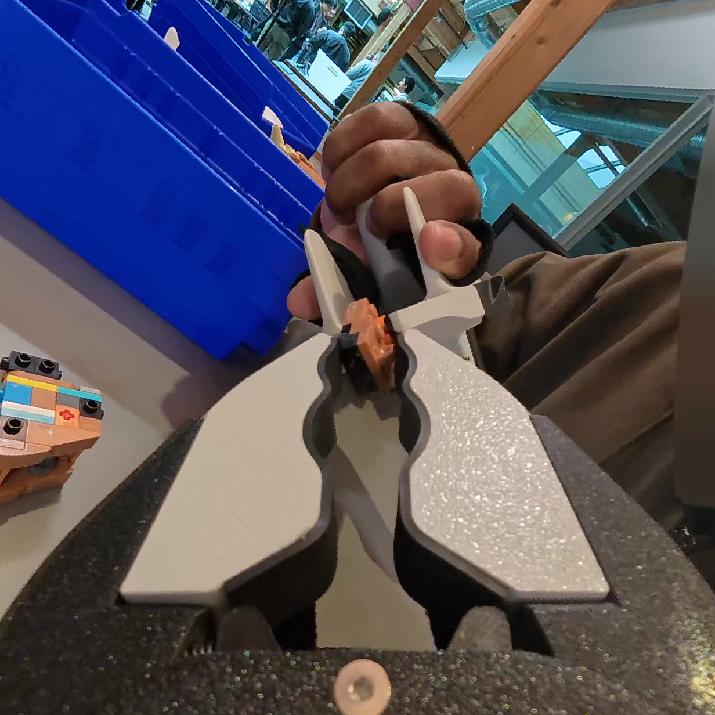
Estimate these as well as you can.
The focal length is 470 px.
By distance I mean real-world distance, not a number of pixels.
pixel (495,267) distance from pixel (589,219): 268 centimetres
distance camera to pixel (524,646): 6 centimetres
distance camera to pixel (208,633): 6 centimetres
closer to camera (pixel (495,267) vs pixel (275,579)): pixel (275,579)
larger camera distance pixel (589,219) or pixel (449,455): pixel (589,219)
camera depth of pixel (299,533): 7 centimetres
